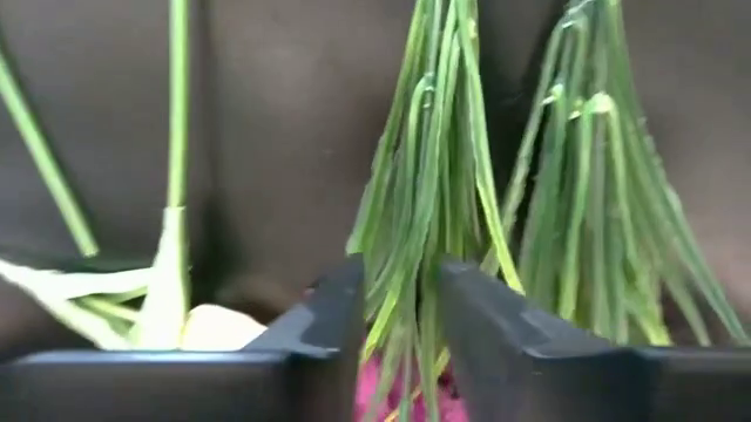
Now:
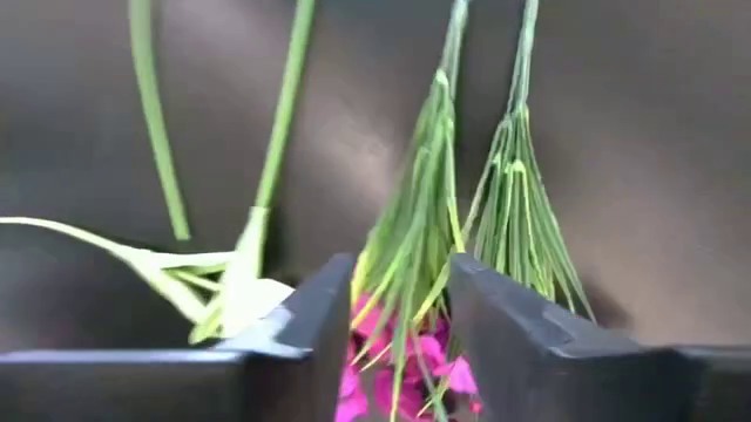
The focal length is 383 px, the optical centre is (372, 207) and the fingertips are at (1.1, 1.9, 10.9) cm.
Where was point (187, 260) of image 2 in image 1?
[99, 285]
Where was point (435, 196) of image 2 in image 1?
[451, 172]
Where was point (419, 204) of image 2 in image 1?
[423, 184]
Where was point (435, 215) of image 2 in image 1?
[454, 204]
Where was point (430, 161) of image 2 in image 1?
[436, 106]
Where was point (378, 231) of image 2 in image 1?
[361, 233]
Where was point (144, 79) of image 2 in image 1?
out of view
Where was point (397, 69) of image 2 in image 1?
out of view
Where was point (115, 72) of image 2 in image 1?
out of view
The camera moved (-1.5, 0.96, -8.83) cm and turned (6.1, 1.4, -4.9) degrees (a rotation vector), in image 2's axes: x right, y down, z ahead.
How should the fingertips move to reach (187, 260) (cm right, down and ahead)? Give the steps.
Same point in image 1: (99, 285)
Lens distortion: small
Without the rotation = (99, 285) rotated by (-6.1, -1.4, 4.9) degrees = (70, 305)
Parallax in x = 70 − 187 = -117 px
Pixels from centre = 70 − 372 = -302 px
Depth = (focal length × move right − pixels from centre × move ahead) / parallax = (383 × (-1.5) − (-302) × (-8.83)) / (-117) = (-574.5 − 2666.66) / (-117) = -3241.16 / (-117) = 27.7 cm
Right of the camera = (x − centre x) × depth / focal length = (187 − 372) × 27.7 / 383 = -13.4 cm
Down from the camera = (y − centre y) × depth / focal length = (260 − 207) × 27.7 / 383 = 3.8 cm
Offset = (right, down, depth) − fingertips = (-13.4, 3.8, 27.7) − (1.1, 1.9, 10.9) = (-14.5, 1.9, 16.8) cm
Between the fingers? no
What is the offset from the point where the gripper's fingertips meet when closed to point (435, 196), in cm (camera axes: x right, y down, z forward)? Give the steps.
Same point in image 1: (451, 172)
Lens distortion: small
Without the rotation = (451, 172) rotated by (-6.1, -1.4, 4.9) degrees = (442, 219)
Parallax in y = 219 − 196 = 23 px
Pixels from centre = 219 − 207 = 12 px
Depth = (focal length × move down − pixels from centre × move ahead) / parallax = (383 × 0.96 − 12 × (-8.83)) / 23 = (367.68 − (-105.96)) / 23 = 473.64 / 23 = 20.6 cm
Right of the camera = (x − centre x) × depth / focal length = (435 − 372) × 20.6 / 383 = 3.4 cm
Down from the camera = (y − centre y) × depth / focal length = (196 − 207) × 20.6 / 383 = -0.6 cm
Offset = (right, down, depth) − fingertips = (3.4, -0.6, 20.6) − (1.1, 1.9, 10.9) = (2.3, -2.5, 9.7) cm
Between the fingers? no
